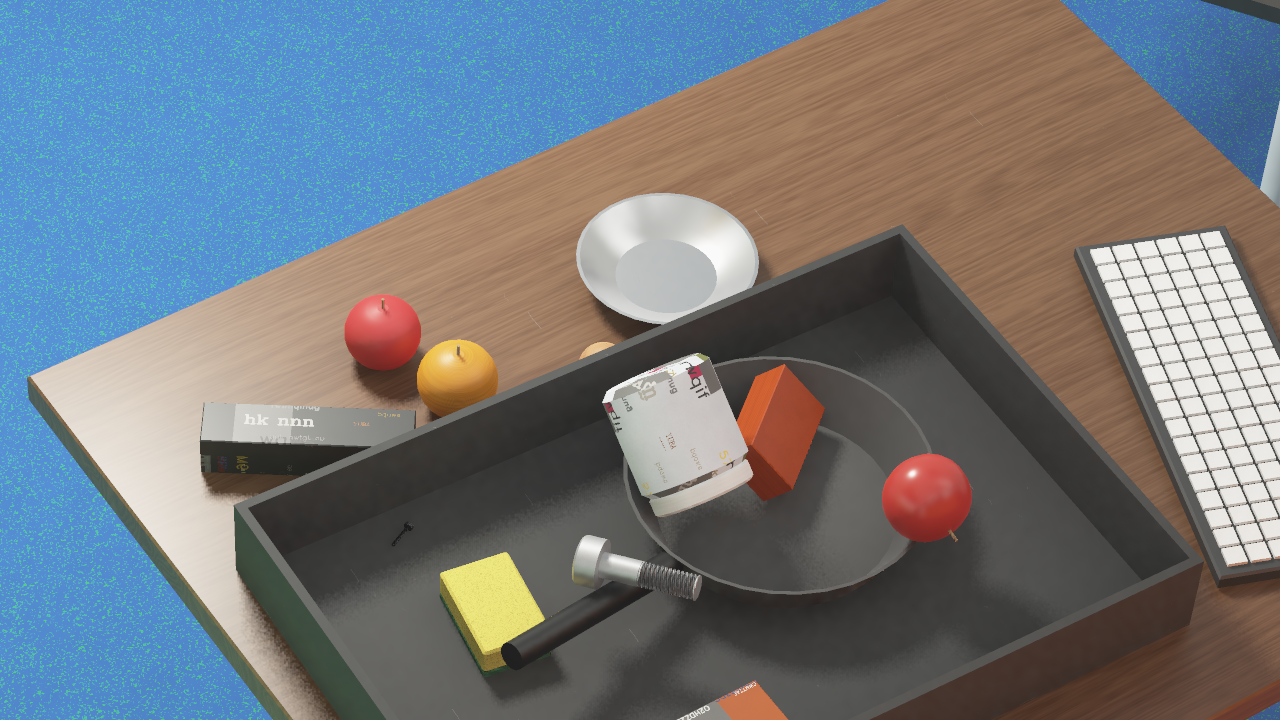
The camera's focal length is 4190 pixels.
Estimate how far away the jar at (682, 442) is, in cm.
313.5
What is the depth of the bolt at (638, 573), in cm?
306.2
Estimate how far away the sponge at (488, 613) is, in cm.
315.5
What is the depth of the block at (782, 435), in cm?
330.8
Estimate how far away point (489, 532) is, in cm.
319.1
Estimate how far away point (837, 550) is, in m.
3.191
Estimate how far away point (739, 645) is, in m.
3.129
